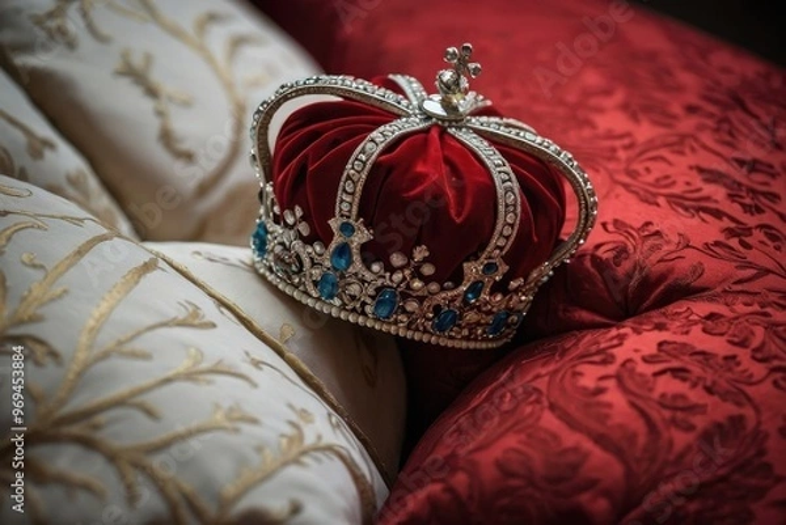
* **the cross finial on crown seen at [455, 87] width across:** 30 millimeters
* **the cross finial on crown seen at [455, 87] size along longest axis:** 49 millimeters
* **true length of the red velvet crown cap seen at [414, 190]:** 179 millimeters
